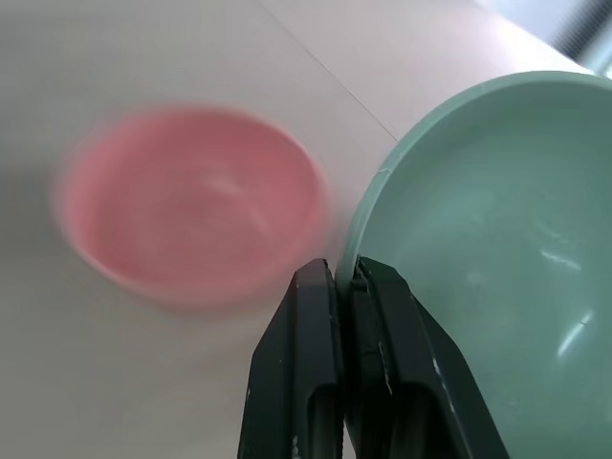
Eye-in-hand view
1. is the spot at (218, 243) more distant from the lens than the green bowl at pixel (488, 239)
yes
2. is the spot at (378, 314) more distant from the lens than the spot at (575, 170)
no
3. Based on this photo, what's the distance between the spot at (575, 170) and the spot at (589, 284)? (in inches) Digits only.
1.6
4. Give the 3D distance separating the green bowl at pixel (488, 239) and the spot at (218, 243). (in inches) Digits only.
6.1
